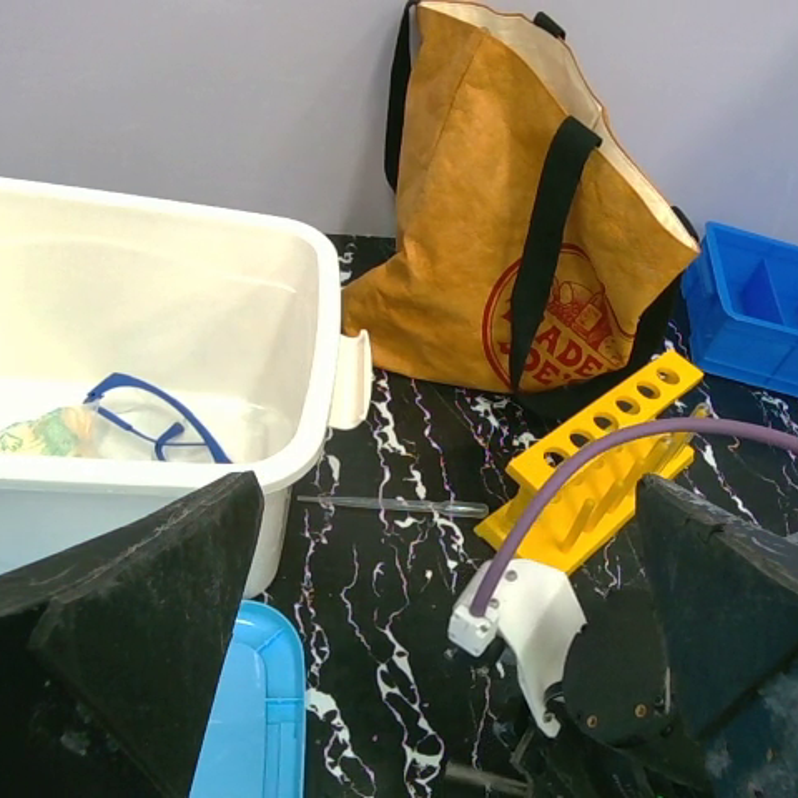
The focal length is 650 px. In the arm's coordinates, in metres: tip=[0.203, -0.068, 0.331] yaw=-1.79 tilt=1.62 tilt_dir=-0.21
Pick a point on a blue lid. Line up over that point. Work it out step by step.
Blue lid: pixel (256, 727)
Going straight down, the gripper lands: below the image
Error right in the image: about -0.054 m
Error up in the image: about 0.038 m
Image right, in the arm's axes = (cos(yaw), sin(yaw)) = (cos(-1.79), sin(-1.79)) = (-0.217, -0.976)
Image up, in the arm's axes = (-sin(yaw), cos(yaw)) = (0.976, -0.217)
Move = error right * image right + error up * image up = -0.054 * (-0.217, -0.976) + 0.038 * (0.976, -0.217) = (0.049, 0.044) m
New position = tip + move = (0.203, -0.068) + (0.049, 0.044) = (0.252, -0.024) m
Distance to move = sqrt(0.049^2 + 0.044^2) = 0.066 m
Lined up already (within 0.02 m)? 0.066 >= 0.02, so no
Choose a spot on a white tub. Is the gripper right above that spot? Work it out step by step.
White tub: pixel (54, 290)
Going straight down, the gripper lands: below the image
Error right in the image: about -0.251 m
Error up in the image: about 0.293 m
Image right, in the arm's axes = (cos(yaw), sin(yaw)) = (cos(-1.79), sin(-1.79)) = (-0.217, -0.976)
Image up, in the arm's axes = (-sin(yaw), cos(yaw)) = (0.976, -0.217)
Move = error right * image right + error up * image up = -0.251 * (-0.217, -0.976) + 0.293 * (0.976, -0.217) = (0.340, 0.181) m
New position = tip + move = (0.203, -0.068) + (0.340, 0.181) = (0.543, 0.113) m
Distance to move = sqrt(0.340^2 + 0.181^2) = 0.385 m
Lined up (within 0.02 m)? 0.385 >= 0.02, so no
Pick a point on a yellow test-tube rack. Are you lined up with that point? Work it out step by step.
Yellow test-tube rack: pixel (589, 511)
Going straight down, the gripper lands: below the image
Error right in the image: about 0.154 m
Error up in the image: about 0.181 m
Image right, in the arm's axes = (cos(yaw), sin(yaw)) = (cos(-1.79), sin(-1.79)) = (-0.217, -0.976)
Image up, in the arm's axes = (-sin(yaw), cos(yaw)) = (0.976, -0.217)
Move = error right * image right + error up * image up = 0.154 * (-0.217, -0.976) + 0.181 * (0.976, -0.217) = (0.143, -0.190) m
New position = tip + move = (0.203, -0.068) + (0.143, -0.190) = (0.346, -0.258) m
Distance to move = sqrt(0.143^2 + (-0.190)^2) = 0.238 m
Lined up (within 0.02 m)? 0.238 >= 0.02, so no
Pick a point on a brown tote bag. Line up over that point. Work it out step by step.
Brown tote bag: pixel (529, 281)
Going straight down, the gripper lands: below the image
Error right in the image: about 0.103 m
Error up in the image: about 0.354 m
Image right, in the arm's axes = (cos(yaw), sin(yaw)) = (cos(-1.79), sin(-1.79)) = (-0.217, -0.976)
Image up, in the arm's axes = (-sin(yaw), cos(yaw)) = (0.976, -0.217)
Move = error right * image right + error up * image up = 0.103 * (-0.217, -0.976) + 0.354 * (0.976, -0.217) = (0.323, -0.177) m
New position = tip + move = (0.203, -0.068) + (0.323, -0.177) = (0.526, -0.245) m
Distance to move = sqrt(0.323^2 + (-0.177)^2) = 0.368 m
Lined up already (within 0.02 m)? 0.368 >= 0.02, so no
